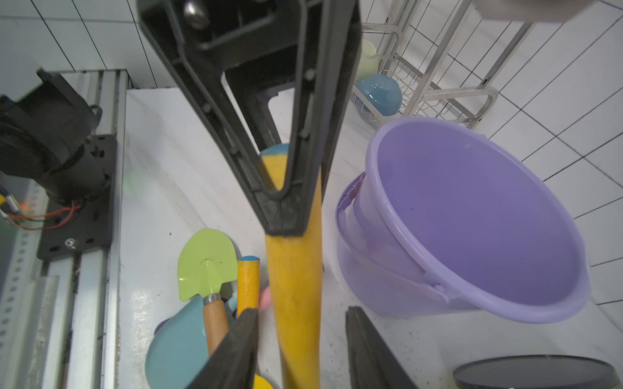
To bring the handle at <215, 316> to the lilac bucket at <459, 234>, should the robot move it toward the left or the right side of the image?
A: left B: right
B
In the image, does the lilac bucket at <459, 234> appear up or down from the handle at <215, 316>?
A: down B: up
B
